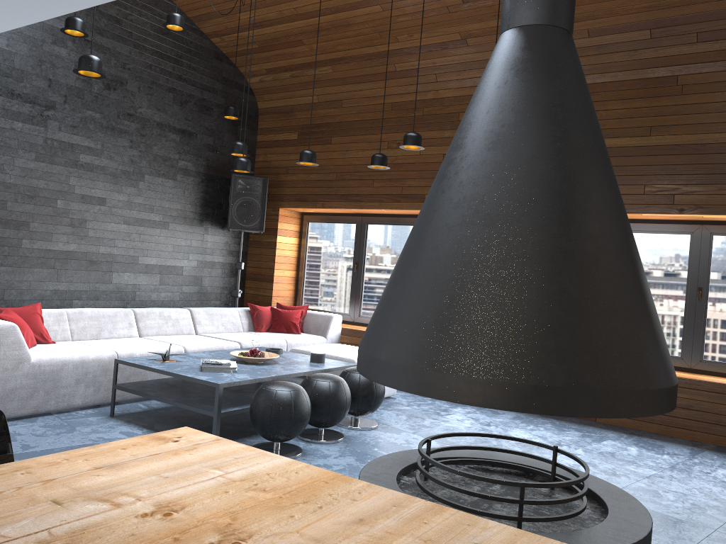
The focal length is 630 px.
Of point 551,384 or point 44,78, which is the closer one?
point 551,384

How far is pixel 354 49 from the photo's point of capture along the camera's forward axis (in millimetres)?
7068

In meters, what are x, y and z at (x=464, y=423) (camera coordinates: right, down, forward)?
(0.87, 1.31, 5.38)

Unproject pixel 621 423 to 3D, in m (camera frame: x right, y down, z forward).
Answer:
(2.36, 1.40, 5.75)

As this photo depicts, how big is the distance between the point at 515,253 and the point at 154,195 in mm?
5930

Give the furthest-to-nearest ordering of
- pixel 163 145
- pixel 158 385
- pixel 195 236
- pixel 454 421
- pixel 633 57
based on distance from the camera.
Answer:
pixel 195 236
pixel 163 145
pixel 633 57
pixel 454 421
pixel 158 385

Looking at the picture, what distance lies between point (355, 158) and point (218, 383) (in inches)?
163

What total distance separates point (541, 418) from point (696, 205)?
234cm

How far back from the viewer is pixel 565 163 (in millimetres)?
2149

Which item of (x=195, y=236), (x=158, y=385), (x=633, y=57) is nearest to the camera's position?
(x=158, y=385)

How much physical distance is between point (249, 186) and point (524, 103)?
597 centimetres

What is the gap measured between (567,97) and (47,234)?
18.0 feet

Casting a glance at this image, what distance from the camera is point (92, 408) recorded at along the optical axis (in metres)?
4.87

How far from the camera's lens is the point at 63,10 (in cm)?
269

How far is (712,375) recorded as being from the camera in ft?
18.9

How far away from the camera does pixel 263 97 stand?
8316mm

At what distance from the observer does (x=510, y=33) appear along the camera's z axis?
2389 millimetres

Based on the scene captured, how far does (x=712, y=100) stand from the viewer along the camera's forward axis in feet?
17.9

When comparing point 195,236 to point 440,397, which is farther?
point 195,236

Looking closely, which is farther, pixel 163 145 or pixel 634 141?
pixel 163 145

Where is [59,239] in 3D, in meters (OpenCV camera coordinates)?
(-3.02, -0.31, 6.27)

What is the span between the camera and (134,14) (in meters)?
6.79

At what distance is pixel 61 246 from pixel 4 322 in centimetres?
217
